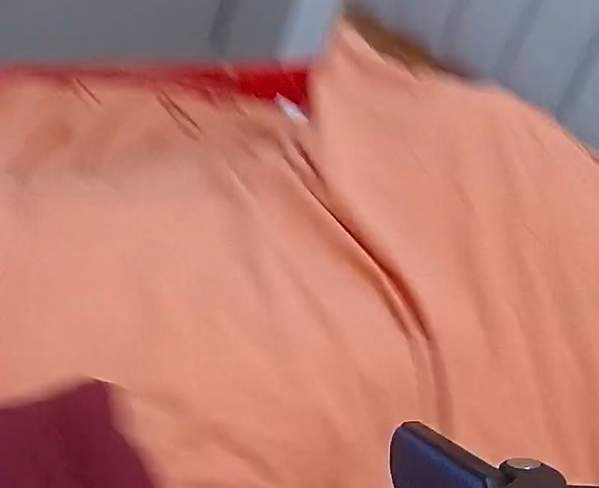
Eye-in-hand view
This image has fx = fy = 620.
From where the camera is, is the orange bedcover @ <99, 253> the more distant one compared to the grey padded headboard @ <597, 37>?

No

